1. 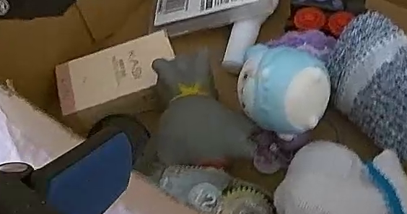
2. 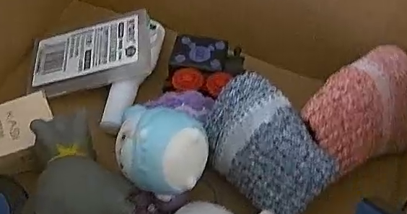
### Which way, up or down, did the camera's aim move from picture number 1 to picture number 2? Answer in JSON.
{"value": "up"}

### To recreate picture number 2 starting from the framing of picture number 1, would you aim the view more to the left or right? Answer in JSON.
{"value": "right"}

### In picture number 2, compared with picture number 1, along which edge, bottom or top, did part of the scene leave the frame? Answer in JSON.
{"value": "bottom"}

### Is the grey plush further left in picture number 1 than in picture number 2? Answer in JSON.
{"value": "no"}

